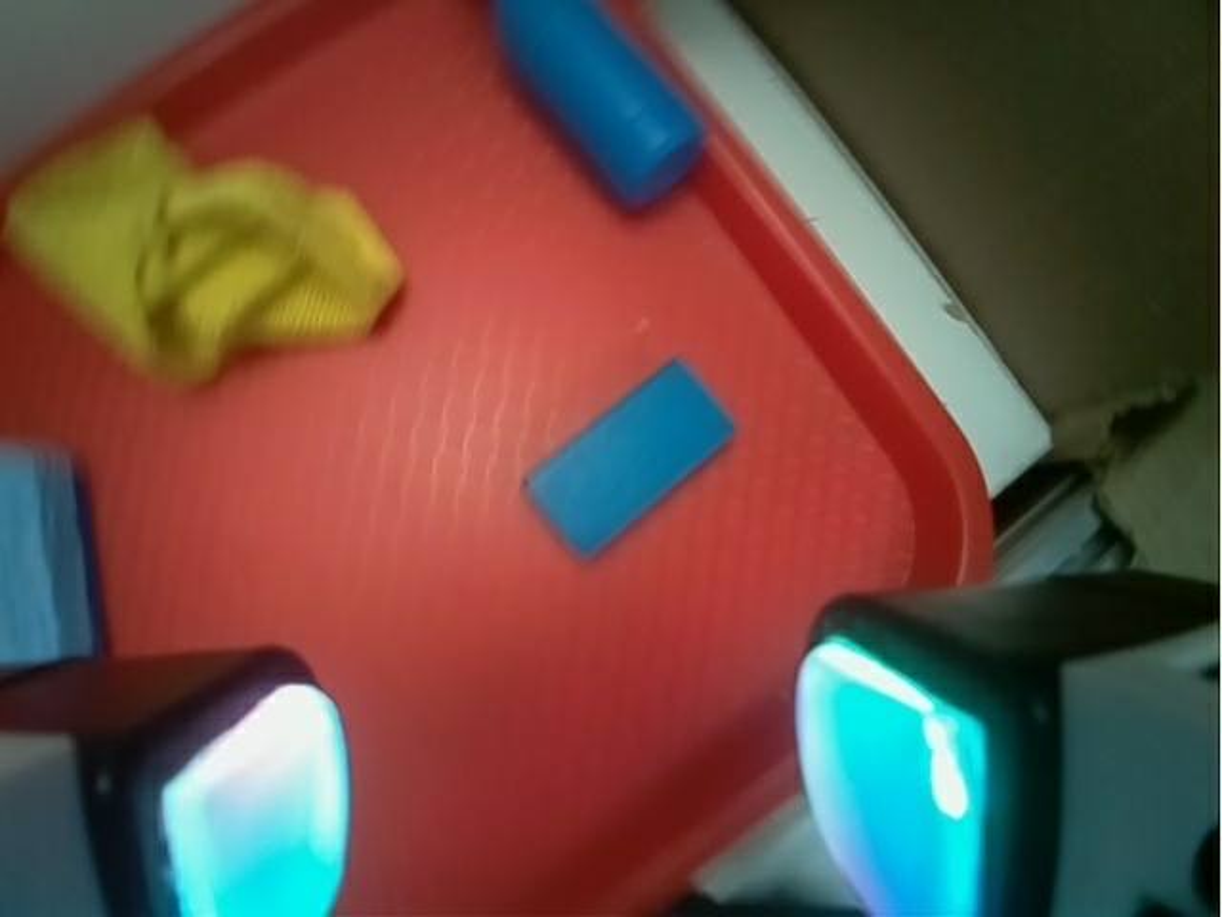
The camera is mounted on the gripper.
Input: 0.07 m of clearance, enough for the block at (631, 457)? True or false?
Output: true
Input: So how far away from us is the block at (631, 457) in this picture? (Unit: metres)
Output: Seen from the camera, the block at (631, 457) lies at a depth of 0.187 m.
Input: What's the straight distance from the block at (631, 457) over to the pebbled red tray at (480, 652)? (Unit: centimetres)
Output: The distance of the block at (631, 457) from the pebbled red tray at (480, 652) is about 7.5 cm.
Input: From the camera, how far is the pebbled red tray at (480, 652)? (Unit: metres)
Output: In this image, the depth of the pebbled red tray at (480, 652) is roughly 0.192 m.
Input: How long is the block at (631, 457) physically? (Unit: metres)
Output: End to end, the block at (631, 457) spans about 0.061 m.
